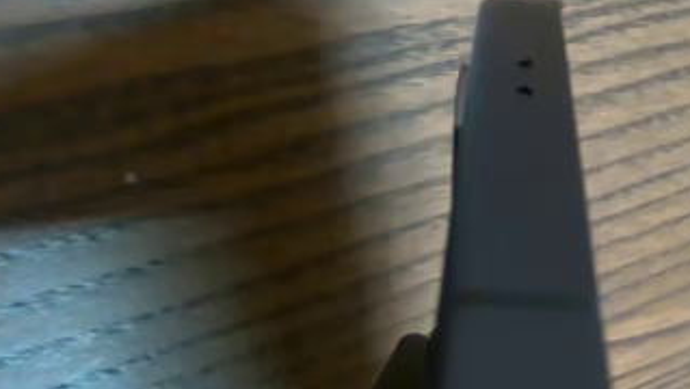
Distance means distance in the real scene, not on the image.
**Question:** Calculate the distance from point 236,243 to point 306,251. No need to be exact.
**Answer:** About 12 mm

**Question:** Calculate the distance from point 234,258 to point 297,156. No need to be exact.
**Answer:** About 18 mm

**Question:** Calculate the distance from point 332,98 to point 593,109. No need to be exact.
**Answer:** About 56 mm

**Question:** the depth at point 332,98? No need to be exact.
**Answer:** About 108 mm

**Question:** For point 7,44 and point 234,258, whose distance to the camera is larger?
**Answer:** Point 234,258

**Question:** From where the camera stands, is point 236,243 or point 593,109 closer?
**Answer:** Point 236,243

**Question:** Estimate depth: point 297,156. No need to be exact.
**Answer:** About 110 mm

